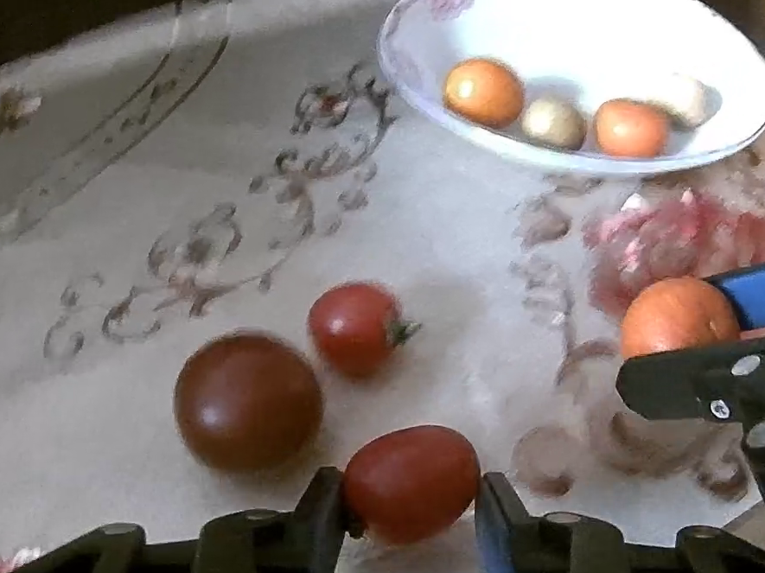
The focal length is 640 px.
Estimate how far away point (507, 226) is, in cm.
23.3
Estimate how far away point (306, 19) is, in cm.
31.6
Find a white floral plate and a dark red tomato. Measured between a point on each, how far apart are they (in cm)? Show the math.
White floral plate: at (585, 34), depth ≈ 29.3 cm
Dark red tomato: at (407, 482), depth ≈ 13.4 cm
Difference across the image ≈ 20.5 cm
Depth difference = 29.3 - 13.4 = 15.9 cm
Straight-line distance = √(difference across the image² + depth difference²) = √(20.5² + 15.9²) = 25.9 cm
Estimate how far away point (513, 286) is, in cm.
21.7
